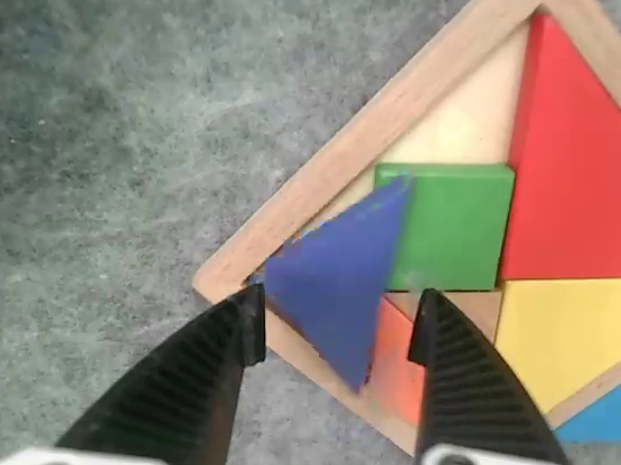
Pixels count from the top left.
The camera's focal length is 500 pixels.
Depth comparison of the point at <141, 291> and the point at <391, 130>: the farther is the point at <141, 291>.
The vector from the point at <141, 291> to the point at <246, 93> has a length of 6.6 cm.
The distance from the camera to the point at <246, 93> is 12.8 cm.
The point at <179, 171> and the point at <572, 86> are 10.1 cm apart.
